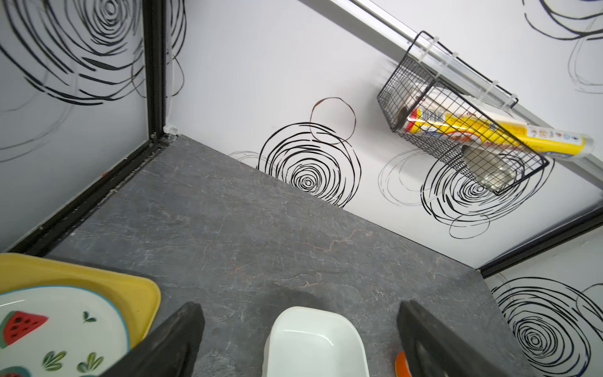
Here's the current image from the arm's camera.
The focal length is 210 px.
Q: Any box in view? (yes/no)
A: yes
